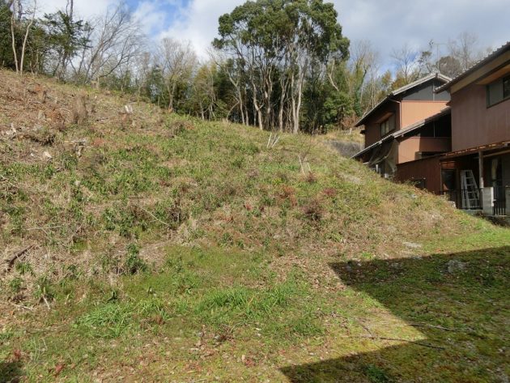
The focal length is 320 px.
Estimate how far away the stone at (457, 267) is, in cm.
655.5
